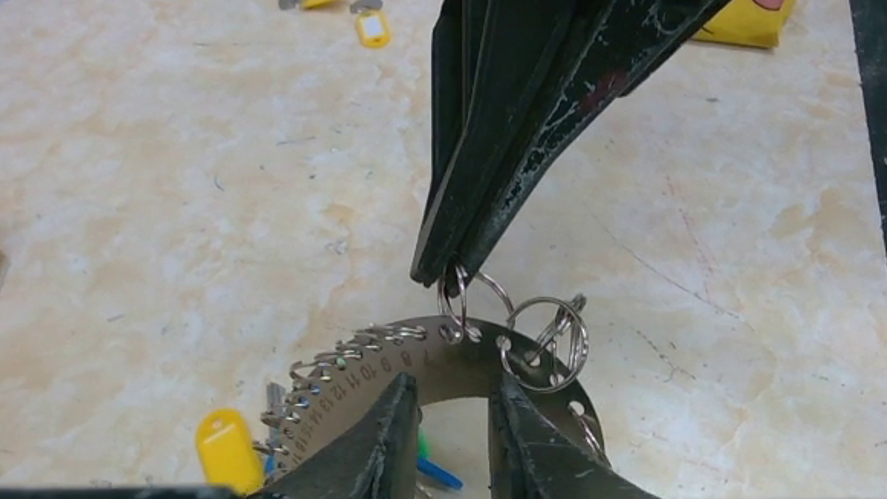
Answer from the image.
from the camera's view, the yellow-tagged key @ column 230, row 459 is, relative to the yellow tag @ column 372, row 26, on the left.
the depth move for the yellow tag @ column 372, row 26 to reach the yellow-tagged key @ column 230, row 459, relative to the camera, is closer
Looking at the image, the yellow-tagged key @ column 230, row 459 is positioned relative to the yellow tag @ column 372, row 26 in this vertical direction: down.
